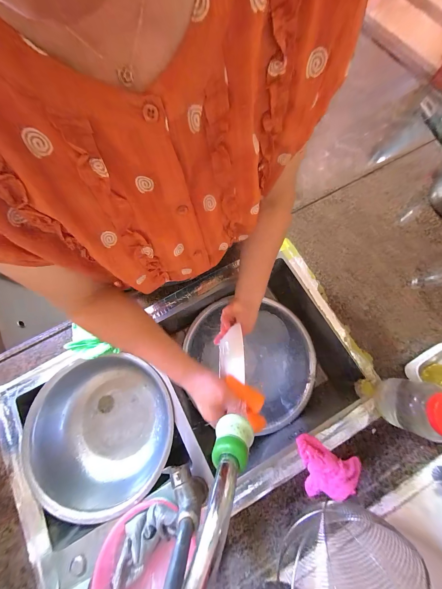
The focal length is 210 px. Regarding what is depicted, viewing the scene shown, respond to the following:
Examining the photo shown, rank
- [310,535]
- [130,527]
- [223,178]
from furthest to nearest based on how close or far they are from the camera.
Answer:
[130,527], [310,535], [223,178]

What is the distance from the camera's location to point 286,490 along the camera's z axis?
454 millimetres

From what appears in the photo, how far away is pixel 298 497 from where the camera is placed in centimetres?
44.1

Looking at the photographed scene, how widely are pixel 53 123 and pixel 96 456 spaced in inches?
27.91

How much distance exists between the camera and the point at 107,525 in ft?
1.47

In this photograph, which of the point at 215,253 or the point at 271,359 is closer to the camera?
the point at 215,253

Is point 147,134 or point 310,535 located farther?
point 310,535

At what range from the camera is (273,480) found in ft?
1.52

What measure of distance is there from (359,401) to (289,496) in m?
0.26

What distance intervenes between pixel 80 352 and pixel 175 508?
39.5cm

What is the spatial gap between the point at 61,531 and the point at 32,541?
0.06 metres

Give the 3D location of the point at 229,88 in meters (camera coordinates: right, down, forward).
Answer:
(0.007, -0.162, 0.167)

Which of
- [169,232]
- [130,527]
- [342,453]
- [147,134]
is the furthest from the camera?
[342,453]

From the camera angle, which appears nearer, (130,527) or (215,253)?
(215,253)

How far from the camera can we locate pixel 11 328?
71.6cm

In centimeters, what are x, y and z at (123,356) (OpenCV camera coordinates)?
(-24.7, 15.6, 53.8)

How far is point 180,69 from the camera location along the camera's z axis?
0.15 m

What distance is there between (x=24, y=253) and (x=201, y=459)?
509mm

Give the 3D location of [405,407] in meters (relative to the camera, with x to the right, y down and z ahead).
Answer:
(0.399, 0.246, 0.462)

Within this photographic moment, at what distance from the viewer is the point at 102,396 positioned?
0.59m

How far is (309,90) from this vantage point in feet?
0.64

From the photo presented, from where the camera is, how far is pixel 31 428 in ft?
1.67

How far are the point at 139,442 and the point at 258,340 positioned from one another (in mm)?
426
